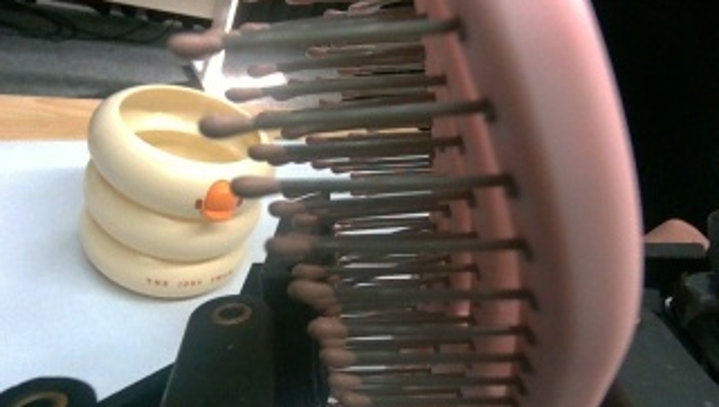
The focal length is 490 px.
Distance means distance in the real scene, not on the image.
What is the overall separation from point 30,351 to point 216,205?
117mm

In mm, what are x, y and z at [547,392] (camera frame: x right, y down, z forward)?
(24, 24, 62)

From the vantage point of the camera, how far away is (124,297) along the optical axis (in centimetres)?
28.2

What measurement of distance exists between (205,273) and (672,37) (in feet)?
3.55

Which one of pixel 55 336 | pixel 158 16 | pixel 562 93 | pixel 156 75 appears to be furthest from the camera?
pixel 158 16

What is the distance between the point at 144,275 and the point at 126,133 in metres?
0.08

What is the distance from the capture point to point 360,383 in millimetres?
75

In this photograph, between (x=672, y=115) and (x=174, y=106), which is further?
(x=672, y=115)

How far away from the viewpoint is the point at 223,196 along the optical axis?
25.0 centimetres

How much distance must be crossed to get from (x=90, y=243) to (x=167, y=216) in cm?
6.1

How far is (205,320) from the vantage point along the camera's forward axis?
74 millimetres

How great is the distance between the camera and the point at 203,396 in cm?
5.9

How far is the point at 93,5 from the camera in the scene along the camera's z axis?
77.34 inches

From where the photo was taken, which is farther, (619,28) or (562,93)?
(619,28)

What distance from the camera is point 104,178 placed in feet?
0.84

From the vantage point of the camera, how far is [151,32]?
2.04 meters

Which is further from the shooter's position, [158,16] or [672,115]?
[158,16]

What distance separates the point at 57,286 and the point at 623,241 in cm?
30.0

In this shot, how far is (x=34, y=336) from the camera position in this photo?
24.3cm

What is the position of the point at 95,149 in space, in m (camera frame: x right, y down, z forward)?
(-0.135, -0.027, 0.247)

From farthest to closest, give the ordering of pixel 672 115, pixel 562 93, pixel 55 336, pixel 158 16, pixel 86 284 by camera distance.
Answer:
pixel 158 16 → pixel 672 115 → pixel 86 284 → pixel 55 336 → pixel 562 93

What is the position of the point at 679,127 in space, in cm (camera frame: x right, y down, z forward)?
(64.9, -15.4, 100.1)

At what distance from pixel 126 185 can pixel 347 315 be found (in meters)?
0.21
